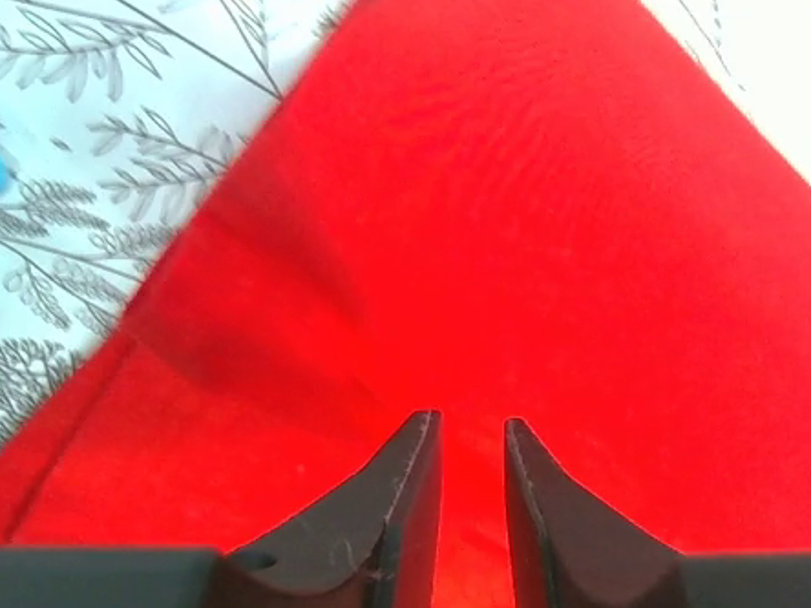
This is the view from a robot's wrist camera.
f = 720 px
* **tool tip to the red cloth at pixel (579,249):** 6 centimetres
